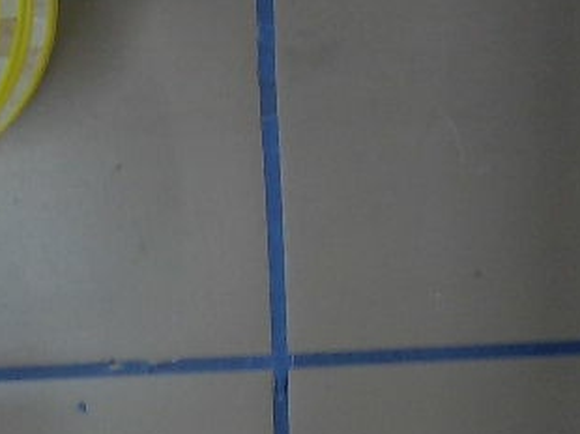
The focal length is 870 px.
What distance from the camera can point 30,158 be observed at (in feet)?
1.710

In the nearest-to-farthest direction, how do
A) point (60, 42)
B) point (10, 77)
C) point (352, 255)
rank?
point (10, 77), point (60, 42), point (352, 255)

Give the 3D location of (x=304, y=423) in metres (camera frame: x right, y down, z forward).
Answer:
(0.009, 0.133, 0.564)

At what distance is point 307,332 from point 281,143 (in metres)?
0.121

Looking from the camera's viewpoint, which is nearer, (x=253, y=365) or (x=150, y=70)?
(x=150, y=70)

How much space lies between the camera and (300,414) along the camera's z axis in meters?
0.563

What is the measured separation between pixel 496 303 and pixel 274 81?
0.196 metres

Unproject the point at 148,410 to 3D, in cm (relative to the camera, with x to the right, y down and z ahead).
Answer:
(-9.1, 12.5, 56.0)

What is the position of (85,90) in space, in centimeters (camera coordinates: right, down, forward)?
(-12.2, -7.5, 51.3)

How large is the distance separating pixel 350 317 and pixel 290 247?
2.31 inches

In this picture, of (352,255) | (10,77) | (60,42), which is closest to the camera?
(10,77)

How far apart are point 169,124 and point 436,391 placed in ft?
0.786

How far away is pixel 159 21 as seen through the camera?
1.657ft

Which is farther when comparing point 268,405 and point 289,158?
point 268,405

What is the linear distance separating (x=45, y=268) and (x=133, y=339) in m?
0.071

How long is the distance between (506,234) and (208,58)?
21.0cm

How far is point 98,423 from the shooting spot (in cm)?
56.1

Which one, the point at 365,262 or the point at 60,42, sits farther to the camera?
the point at 365,262

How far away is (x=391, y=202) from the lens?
533mm

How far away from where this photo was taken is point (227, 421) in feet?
1.847

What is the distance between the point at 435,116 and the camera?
1.711 feet

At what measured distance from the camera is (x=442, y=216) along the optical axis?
0.535 m

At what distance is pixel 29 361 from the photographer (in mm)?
551
